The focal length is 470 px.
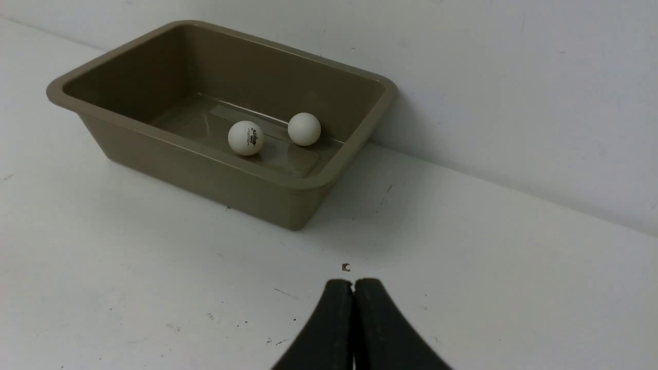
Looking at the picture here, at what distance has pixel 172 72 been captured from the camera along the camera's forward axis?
59.3cm

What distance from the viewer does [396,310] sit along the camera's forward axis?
97 millimetres

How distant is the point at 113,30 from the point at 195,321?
484mm

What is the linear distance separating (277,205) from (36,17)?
565 mm

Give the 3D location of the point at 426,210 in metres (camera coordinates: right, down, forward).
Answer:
(0.097, 0.019, 0.514)

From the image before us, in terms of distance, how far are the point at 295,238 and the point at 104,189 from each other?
209 millimetres

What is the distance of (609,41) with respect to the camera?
43.3cm

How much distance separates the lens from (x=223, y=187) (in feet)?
1.493

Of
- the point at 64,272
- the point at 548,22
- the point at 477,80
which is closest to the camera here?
the point at 64,272

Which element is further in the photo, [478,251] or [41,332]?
[478,251]

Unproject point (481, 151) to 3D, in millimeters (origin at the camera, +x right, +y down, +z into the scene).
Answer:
(169, -49, 554)

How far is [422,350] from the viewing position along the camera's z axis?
0.082 meters

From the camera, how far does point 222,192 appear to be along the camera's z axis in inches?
18.32

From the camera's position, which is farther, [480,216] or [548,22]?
[480,216]

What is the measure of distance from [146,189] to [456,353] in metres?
0.347

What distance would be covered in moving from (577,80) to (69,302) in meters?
0.507

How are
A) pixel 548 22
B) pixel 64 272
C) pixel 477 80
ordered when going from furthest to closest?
pixel 477 80, pixel 548 22, pixel 64 272

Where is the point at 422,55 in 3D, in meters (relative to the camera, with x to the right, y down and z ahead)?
(0.092, -0.151, 0.511)

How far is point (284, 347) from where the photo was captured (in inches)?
14.81

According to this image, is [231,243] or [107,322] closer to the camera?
[107,322]

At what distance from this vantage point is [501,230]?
0.504m

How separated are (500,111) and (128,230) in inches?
15.98

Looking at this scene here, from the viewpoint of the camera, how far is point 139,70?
21.54 inches
